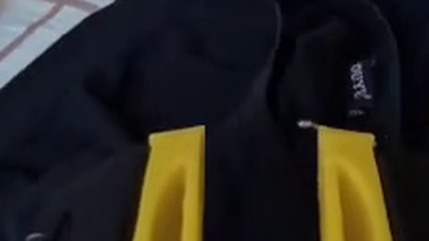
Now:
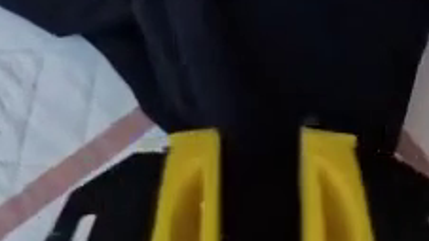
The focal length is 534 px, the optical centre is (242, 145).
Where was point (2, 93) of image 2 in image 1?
out of view
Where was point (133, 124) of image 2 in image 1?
out of view
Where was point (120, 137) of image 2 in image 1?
out of view
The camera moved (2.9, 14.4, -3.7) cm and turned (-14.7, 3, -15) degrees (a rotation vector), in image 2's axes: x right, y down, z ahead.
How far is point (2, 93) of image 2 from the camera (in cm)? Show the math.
In image 1: out of view, so can't triangulate
Depth by eye ≈ 25.6 cm
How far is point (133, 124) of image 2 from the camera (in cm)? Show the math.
In image 1: out of view, so can't triangulate
Depth by eye ≈ 25.4 cm
